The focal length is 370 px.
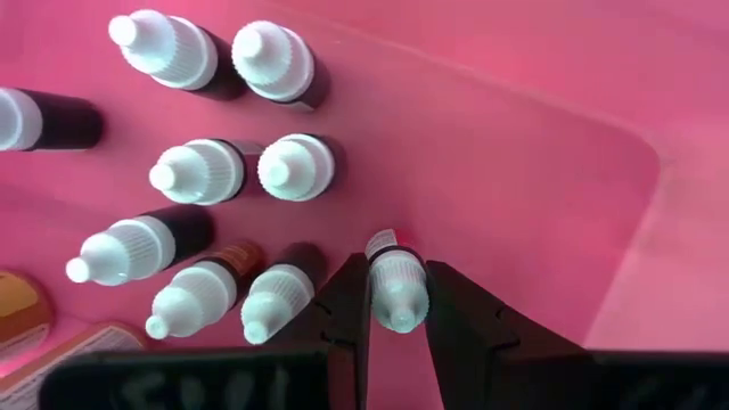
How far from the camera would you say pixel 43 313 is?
136 mm

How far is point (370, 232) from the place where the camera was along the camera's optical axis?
131 mm

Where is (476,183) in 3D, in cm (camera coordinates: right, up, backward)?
(3.7, 0.8, -12.5)

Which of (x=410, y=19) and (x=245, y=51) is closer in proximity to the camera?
(x=245, y=51)

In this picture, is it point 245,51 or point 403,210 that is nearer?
point 245,51

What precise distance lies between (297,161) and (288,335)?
3.9cm

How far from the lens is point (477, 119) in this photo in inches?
4.79

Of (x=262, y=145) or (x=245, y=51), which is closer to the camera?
(x=245, y=51)

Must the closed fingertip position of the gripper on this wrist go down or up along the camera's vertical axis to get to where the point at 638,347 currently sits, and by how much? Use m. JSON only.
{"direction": "down", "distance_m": 0.032}

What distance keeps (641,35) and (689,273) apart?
0.082 m

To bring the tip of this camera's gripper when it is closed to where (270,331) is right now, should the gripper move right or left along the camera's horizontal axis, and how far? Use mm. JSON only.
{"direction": "left", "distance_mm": 34}

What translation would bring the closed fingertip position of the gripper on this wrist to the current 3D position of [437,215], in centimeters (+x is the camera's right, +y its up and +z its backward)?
(1.4, 1.6, -1.9)

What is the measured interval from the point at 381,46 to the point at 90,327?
0.483 ft

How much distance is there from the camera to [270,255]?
0.438ft

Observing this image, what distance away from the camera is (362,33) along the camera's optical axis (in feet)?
0.391

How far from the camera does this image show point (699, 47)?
0.114 meters

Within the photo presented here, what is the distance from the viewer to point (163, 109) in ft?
0.418

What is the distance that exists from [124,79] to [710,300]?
0.714 feet

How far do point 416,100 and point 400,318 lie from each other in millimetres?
71

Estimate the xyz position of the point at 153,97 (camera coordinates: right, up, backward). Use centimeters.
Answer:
(-7.4, 3.8, -12.7)

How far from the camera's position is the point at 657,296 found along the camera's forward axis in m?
0.128

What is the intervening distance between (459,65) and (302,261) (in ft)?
0.268

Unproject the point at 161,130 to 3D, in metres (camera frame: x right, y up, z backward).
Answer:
(-0.073, 0.027, -0.129)

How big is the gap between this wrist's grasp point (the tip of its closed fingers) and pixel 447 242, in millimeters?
28

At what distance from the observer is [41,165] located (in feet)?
0.439
